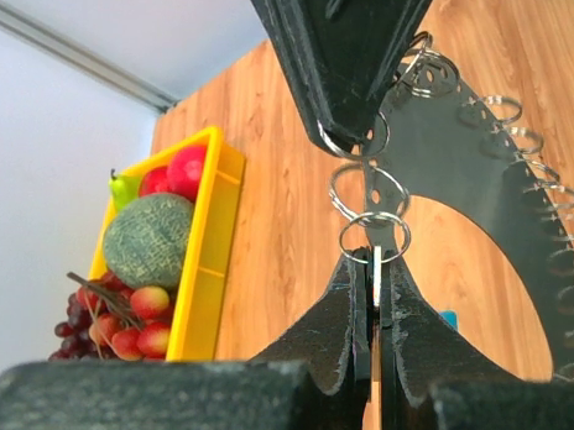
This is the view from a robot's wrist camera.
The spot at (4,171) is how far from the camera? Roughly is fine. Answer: Somewhere near 0.81 metres.
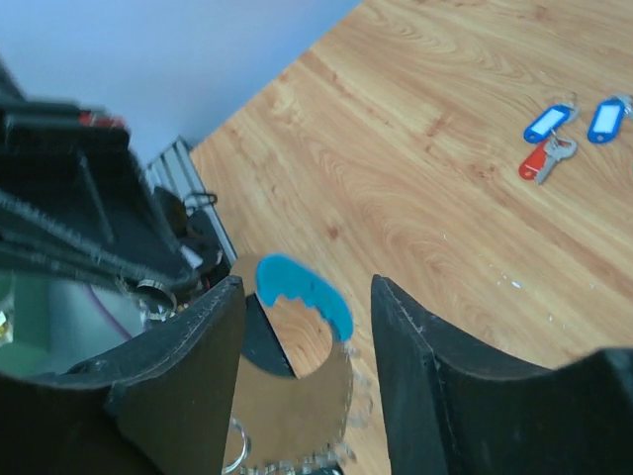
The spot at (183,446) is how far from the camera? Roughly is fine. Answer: Somewhere near 0.08 metres.
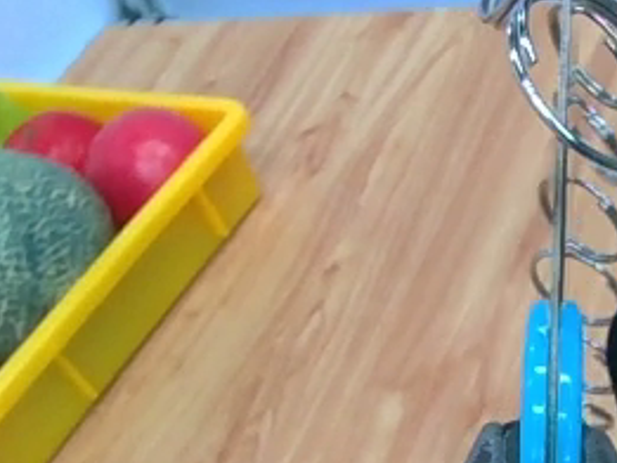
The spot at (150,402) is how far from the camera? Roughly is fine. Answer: Somewhere near 0.57 metres.
